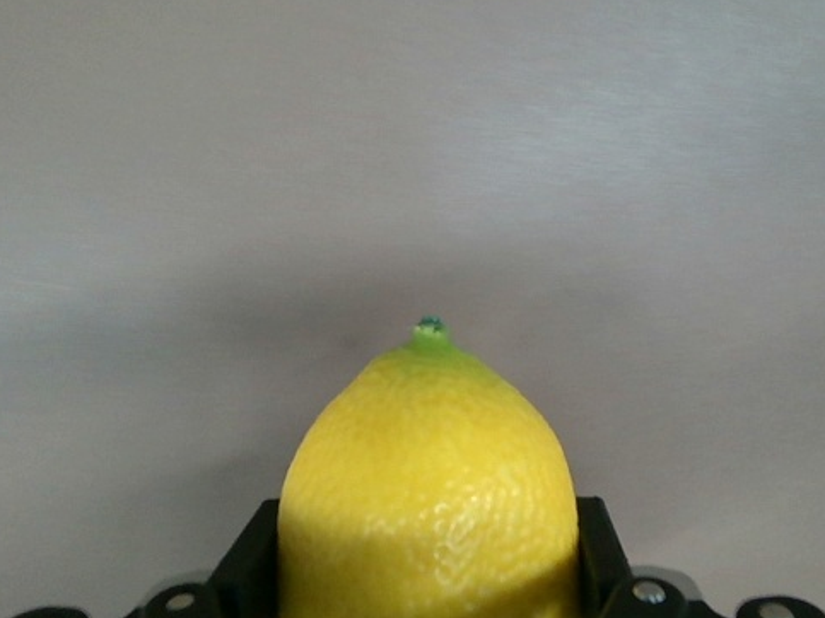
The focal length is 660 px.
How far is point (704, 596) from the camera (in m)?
0.203
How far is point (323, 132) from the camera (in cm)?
18.8
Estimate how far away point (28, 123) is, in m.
0.187
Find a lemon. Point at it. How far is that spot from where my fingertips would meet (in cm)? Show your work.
Where the fingertips would meet: pixel (433, 521), depth ≈ 16.4 cm
Lemon: pixel (429, 533), depth ≈ 11.9 cm
Forward = object depth − fingertip depth = 11.9 − 16.4 = -4.5 cm
Right of the fingertips ≈ 0.2 cm
Down from the fingertips ≈ -1.4 cm
Distance = √(forward² + right² + down²) = √((-4.5)² + 0.2² + (-1.4)²) = 4.7 cm
